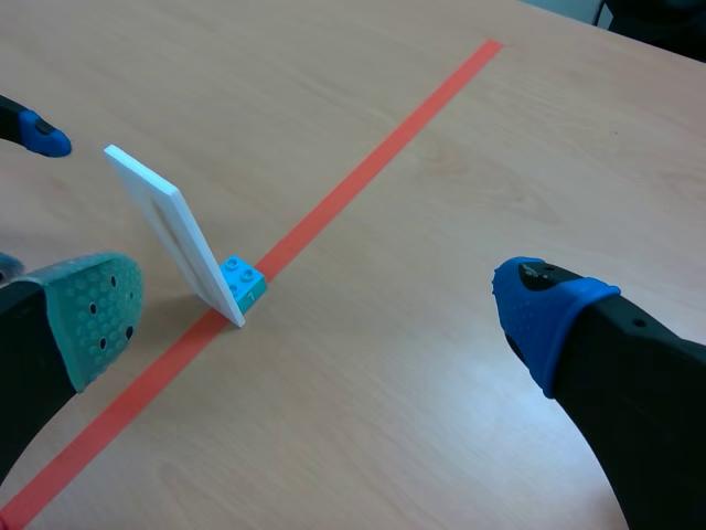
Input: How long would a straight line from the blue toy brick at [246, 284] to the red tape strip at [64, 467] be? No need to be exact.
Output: about 16 centimeters
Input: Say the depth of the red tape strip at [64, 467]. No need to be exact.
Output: about 27 centimeters
